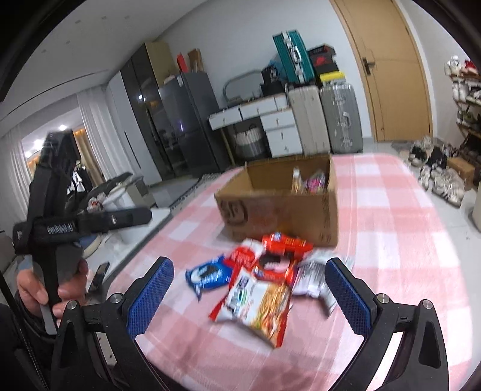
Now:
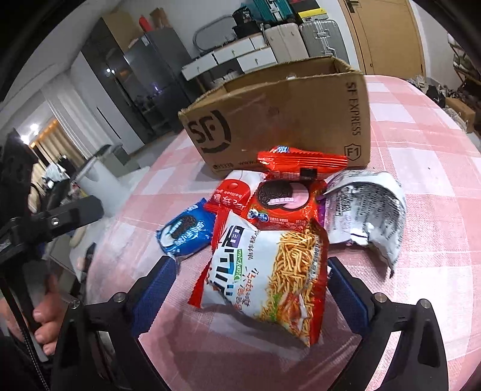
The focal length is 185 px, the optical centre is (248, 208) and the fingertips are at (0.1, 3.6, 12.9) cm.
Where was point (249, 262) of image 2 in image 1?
[249, 297]
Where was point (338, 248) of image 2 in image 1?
[302, 296]
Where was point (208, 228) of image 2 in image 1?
[225, 275]
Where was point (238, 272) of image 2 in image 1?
[243, 301]
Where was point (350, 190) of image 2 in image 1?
[311, 264]
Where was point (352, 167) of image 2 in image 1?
[323, 246]
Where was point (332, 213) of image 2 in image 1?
[300, 276]
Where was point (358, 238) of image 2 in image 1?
[313, 292]
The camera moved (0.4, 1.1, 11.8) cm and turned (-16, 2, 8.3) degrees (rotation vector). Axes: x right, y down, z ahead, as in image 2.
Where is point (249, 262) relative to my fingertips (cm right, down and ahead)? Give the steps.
In image 1: (249, 297)
Lens distortion: too large to triangulate
Depth ≈ 11.8 cm
Right of the camera ≈ 0.1 cm
Down from the camera ≈ 3.6 cm
Offset = (right, down, depth) - fingertips = (0.1, 3.6, 11.8) - (0.1, 3.6, 12.9) = (0.0, 0.0, -1.1) cm
Would closing now pinch that exact spot? yes
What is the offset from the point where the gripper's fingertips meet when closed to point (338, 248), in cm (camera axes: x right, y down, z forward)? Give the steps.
In image 1: (302, 296)
Lens distortion: significant, but it mostly cancels in the depth
Corrected for the turn = (302, 296) rotated by (16, -2, -8.3) degrees = (299, 231)
Disparity in x = 299 - 338 = -39 px
Pixels from centre = 299 - 248 = 51 px
Depth = (focal length · move right - pixels from centre · move ahead) / disparity = (185 · 0.4 - 51 · 11.8) / (-39) = (74 - 601.8) / (-39) = -527.8 / (-39) = 13.5 cm
Right of the camera ≈ 7.3 cm
Down from the camera ≈ 3.2 cm
Offset = (right, down, depth) - fingertips = (7.3, 3.2, 13.5) - (0.1, 3.6, 12.9) = (7.2, -0.4, 0.6) cm
Would closing now pinch that exact spot? no
